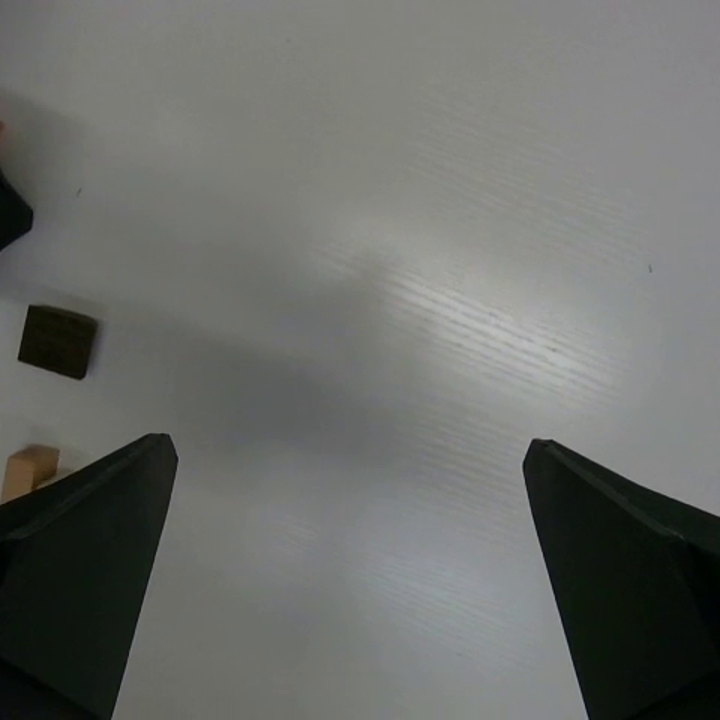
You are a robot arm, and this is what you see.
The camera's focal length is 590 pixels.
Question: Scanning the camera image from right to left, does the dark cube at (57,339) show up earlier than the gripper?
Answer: No

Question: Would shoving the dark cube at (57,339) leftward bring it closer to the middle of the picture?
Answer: No

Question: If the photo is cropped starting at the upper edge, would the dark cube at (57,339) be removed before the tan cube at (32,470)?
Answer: Yes

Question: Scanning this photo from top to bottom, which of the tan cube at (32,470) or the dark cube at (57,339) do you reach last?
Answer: The tan cube

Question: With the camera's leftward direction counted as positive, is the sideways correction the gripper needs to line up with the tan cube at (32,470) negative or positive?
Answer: Positive

